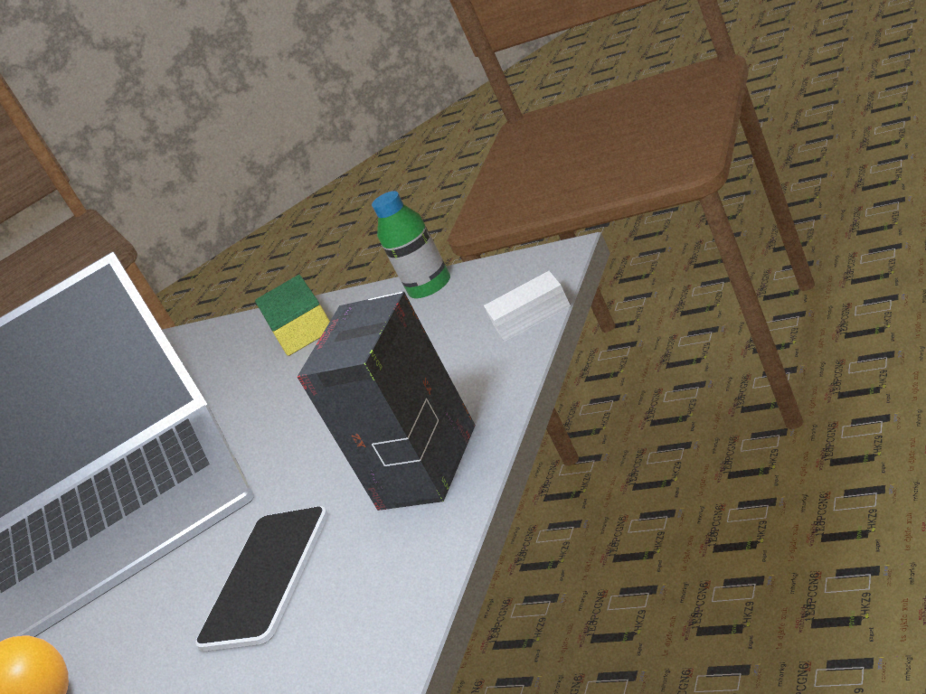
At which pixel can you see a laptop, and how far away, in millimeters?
(98, 449), 1368 millimeters

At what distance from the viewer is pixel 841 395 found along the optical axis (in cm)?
208.0

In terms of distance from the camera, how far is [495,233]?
197.9cm

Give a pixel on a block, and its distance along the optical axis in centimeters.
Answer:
(527, 305), 124.6 centimeters

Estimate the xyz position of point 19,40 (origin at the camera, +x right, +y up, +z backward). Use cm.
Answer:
(-110.0, 76.1, -329.8)

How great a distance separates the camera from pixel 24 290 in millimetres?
2664

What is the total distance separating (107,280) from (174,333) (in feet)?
0.688

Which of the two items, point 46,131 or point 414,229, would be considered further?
point 46,131

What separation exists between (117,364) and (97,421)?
6.2 centimetres

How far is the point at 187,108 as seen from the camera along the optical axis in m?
3.536

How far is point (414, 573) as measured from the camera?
3.370 feet

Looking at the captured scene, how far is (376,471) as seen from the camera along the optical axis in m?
1.086

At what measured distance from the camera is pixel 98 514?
4.220 ft

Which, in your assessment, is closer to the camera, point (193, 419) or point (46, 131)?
point (193, 419)

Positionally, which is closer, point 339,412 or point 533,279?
point 339,412

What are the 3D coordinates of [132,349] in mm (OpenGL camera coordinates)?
(-345, -2, -1387)

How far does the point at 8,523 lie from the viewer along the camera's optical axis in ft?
4.433

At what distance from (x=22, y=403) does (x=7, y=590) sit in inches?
8.42

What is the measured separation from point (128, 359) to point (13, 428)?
13.6 cm
